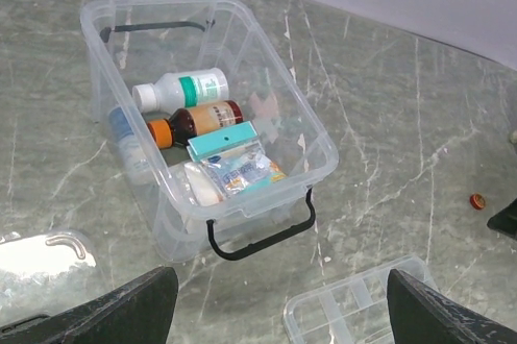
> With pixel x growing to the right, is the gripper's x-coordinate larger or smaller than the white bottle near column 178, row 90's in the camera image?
larger
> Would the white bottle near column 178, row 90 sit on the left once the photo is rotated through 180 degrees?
no
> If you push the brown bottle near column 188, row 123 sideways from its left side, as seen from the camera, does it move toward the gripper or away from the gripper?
toward the gripper
